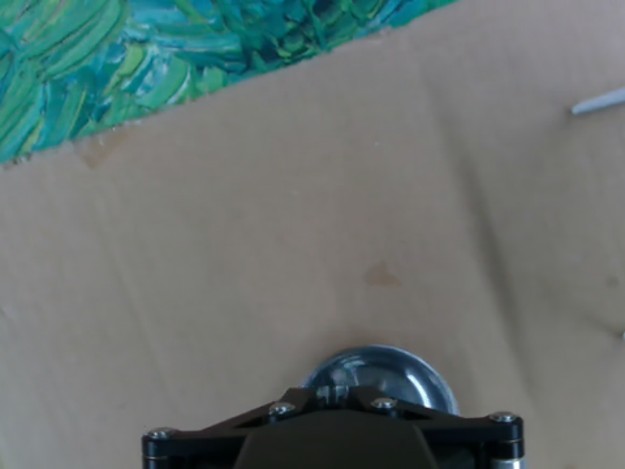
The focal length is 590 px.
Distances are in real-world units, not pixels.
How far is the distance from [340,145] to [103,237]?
0.12 m

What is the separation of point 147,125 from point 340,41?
0.315ft

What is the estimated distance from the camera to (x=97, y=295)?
277 mm

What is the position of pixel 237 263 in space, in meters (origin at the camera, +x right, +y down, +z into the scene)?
(-0.035, 0.014, 0.275)

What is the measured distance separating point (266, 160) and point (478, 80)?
0.342 feet

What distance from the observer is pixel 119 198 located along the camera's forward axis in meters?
0.27

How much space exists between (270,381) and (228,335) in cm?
2.9

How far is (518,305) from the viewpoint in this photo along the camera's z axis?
27.4 cm

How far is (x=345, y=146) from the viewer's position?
0.27 metres

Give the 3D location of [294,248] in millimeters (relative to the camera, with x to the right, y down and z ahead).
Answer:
(-8, 6, 275)

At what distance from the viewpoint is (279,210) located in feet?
0.90

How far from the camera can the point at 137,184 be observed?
0.27 m

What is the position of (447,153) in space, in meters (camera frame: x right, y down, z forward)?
(0.062, -0.038, 0.270)

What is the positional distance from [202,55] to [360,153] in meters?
0.08

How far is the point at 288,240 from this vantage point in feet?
0.90

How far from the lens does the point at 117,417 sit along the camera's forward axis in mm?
281

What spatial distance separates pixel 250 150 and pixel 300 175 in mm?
25

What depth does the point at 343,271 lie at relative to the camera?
275 mm
